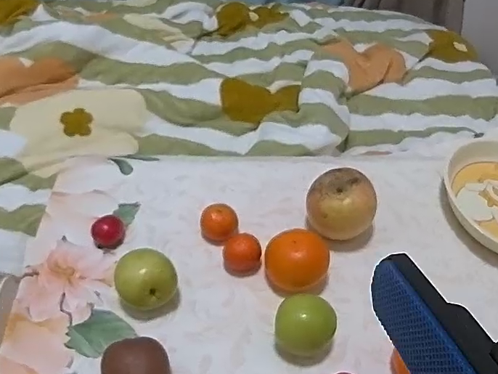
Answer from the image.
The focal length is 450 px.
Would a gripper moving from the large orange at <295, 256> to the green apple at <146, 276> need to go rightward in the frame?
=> no
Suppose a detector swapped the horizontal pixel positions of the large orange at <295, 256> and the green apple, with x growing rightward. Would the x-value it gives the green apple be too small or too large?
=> too large
